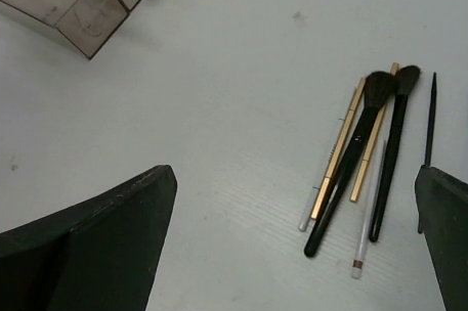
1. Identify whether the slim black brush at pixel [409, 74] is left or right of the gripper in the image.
The slim black brush at pixel [409, 74]? right.
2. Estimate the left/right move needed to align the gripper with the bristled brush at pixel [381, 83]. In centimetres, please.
About 8.5 cm to the right, I think.
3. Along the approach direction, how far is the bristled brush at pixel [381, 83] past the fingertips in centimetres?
Roughly 20.2 cm.
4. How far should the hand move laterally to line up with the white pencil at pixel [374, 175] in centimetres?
Estimate: 7.3 cm to the right.
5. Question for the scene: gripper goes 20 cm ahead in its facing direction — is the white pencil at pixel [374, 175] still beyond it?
no
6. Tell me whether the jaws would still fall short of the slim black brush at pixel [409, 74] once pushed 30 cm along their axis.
no
